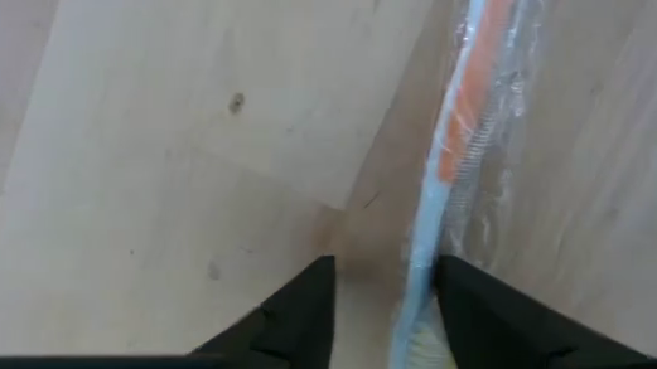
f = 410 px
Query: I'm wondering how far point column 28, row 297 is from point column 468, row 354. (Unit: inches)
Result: Best guess: 4.7 in.
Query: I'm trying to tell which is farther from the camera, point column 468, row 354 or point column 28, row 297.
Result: Point column 28, row 297 is further.
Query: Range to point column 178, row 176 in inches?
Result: About 4.3 in from the camera.
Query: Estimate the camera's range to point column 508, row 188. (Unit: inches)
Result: Roughly 3.9 in.
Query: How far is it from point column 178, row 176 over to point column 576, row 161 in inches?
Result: Just about 4.0 in.
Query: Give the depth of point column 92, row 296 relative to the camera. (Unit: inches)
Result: Around 4.5 in.
